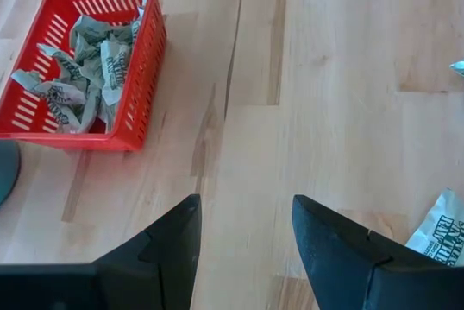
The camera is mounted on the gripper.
distance from camera to the red basket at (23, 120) ... 230 millimeters
TCP line-up move for the red basket ... Left 176 millimeters, up 6 millimeters
